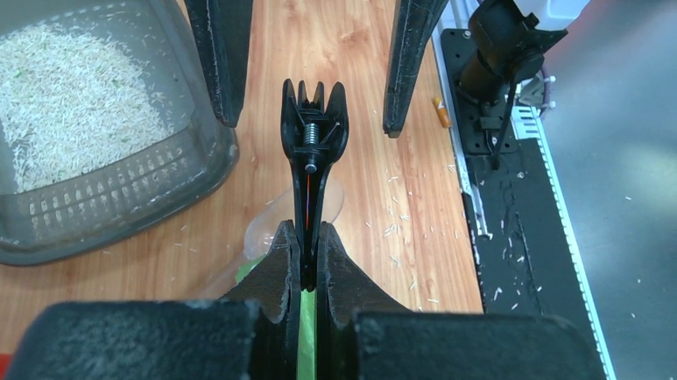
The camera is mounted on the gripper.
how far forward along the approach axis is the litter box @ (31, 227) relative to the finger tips ~10.0 cm
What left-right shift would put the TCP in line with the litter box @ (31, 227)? left: 24.9 cm
